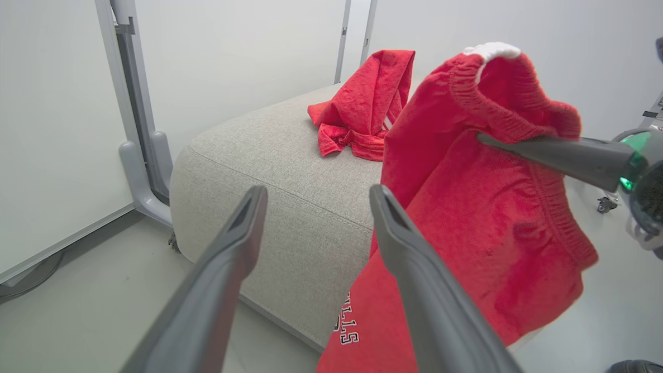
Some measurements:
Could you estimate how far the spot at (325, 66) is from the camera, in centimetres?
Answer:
I'd say 132.9cm.
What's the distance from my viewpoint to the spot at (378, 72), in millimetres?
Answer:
The spot at (378, 72) sits about 390mm away.
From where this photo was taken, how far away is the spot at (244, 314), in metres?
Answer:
That's 0.563m.
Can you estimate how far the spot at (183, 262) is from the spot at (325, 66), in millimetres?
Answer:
I'd say 1086mm.
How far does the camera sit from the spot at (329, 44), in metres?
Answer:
About 1.290m.
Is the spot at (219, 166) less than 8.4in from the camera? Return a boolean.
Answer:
false
